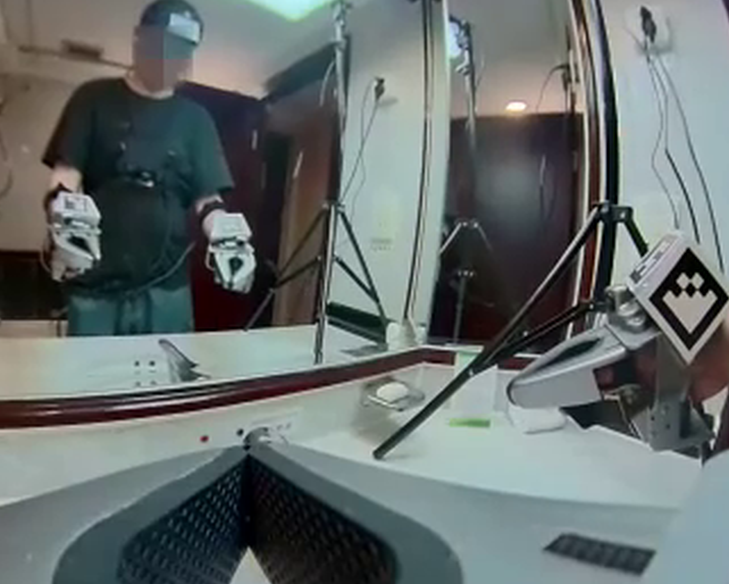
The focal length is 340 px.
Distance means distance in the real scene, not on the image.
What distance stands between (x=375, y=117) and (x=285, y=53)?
3.469ft

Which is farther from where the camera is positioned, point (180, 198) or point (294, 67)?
point (294, 67)

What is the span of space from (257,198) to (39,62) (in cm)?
161.9

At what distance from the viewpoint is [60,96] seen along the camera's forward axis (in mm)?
1296

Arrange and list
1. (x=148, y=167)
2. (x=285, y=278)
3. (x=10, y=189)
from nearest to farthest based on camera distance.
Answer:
(x=148, y=167)
(x=285, y=278)
(x=10, y=189)

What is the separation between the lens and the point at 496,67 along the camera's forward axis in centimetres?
91.0

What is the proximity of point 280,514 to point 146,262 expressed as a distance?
90.9cm

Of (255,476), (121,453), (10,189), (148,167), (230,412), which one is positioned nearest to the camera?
(255,476)

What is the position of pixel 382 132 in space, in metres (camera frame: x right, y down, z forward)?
(0.082, -0.533, 1.127)

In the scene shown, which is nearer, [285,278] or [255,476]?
[255,476]

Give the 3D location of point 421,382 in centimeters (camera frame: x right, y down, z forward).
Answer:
(12.1, 18.6, 72.8)

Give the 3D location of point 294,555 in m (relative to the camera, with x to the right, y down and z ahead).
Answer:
(-0.015, 0.075, 0.084)

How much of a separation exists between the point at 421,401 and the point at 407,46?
43.50 inches

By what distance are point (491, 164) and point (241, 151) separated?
1513mm

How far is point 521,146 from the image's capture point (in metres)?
0.911

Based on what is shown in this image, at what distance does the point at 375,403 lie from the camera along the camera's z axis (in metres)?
0.561

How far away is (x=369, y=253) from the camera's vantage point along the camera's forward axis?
1.157m

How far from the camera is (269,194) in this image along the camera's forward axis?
2040 millimetres

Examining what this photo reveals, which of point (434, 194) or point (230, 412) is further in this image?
point (434, 194)

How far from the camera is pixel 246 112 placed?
1842 millimetres

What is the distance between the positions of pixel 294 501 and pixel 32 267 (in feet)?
7.760

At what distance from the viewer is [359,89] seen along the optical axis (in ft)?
3.821

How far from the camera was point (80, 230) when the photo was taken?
0.473 metres
